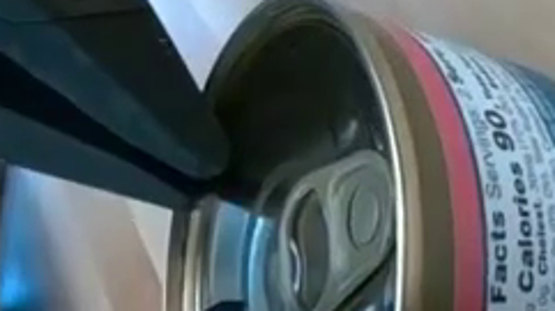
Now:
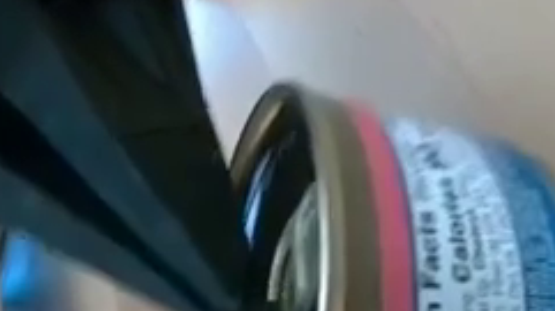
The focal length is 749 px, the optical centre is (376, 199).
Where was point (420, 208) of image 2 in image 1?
moved
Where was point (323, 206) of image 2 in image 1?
moved
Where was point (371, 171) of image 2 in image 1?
moved
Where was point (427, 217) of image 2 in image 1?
moved
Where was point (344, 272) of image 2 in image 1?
moved
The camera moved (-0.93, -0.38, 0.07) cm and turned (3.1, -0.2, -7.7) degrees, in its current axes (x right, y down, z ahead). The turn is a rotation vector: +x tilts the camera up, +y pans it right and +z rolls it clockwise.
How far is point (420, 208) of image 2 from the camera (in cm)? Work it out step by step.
Same point in image 1: it moved, so can't triangulate
Depth by eye: about 10.4 cm
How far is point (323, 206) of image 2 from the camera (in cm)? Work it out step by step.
Same point in image 1: it moved, so can't triangulate
Depth by eye: about 10.0 cm
